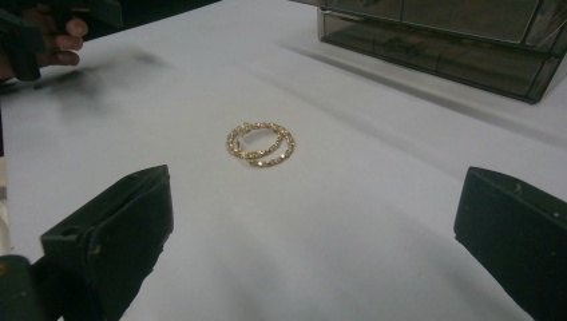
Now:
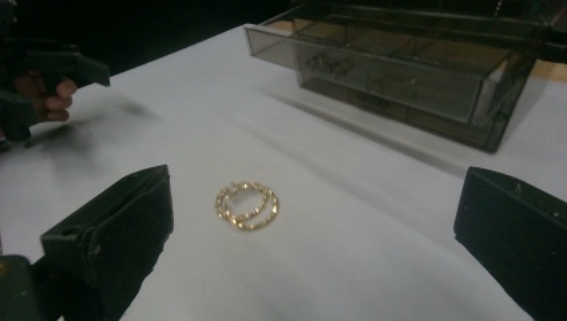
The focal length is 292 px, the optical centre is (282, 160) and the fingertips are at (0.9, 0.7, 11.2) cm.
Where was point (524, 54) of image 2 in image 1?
out of view
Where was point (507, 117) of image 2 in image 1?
[558, 59]
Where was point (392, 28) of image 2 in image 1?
out of view
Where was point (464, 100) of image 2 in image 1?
[518, 21]
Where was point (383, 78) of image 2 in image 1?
[420, 5]
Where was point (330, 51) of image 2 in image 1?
out of view
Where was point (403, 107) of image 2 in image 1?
[433, 59]
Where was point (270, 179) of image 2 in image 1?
[286, 120]
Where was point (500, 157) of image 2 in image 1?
[543, 108]
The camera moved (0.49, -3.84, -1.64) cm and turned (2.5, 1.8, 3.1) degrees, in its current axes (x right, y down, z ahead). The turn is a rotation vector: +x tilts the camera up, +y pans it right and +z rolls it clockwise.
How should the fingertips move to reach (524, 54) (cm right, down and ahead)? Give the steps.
Match in image 1: out of view, so can't triangulate
Depth by eye: about 18.9 cm
Right of the camera = (x - centre x) * depth / focal length = (524 - 282) * 18.9 / 292 = 15.7 cm
Down from the camera = (y - centre y) * depth / focal length = (54 - 160) * 18.9 / 292 = -6.9 cm
From the fingertips = (right, down, depth) - fingertips = (15.7, -6.9, 18.9) - (0.9, 0.7, 11.2) = (14.8, -7.6, 7.7) cm
Between the fingers? no
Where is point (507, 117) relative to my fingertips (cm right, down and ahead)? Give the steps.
Match in image 1: (558, 59)
Lens distortion: small
With the camera's turn undone = (558, 59) rotated by (-2.5, -1.8, -3.1) degrees = (532, 62)
Disparity in y = 62 - 117 = -55 px
Pixels from centre = 62 - 160 = -98 px
Depth = (focal length * move down - pixels from centre * move ahead) / disparity = (292 * (-3.84) - (-98) * (-1.64)) / (-55) = (-1121.28 - 160.72) / (-55) = -1282 / (-55) = 23.3 cm
Right of the camera: about 18.1 cm
Down from the camera: about -3.5 cm
From the fingertips = (right, down, depth) - fingertips = (18.1, -3.5, 23.3) - (0.9, 0.7, 11.2) = (17.2, -4.2, 12.1) cm
Between the fingers? no
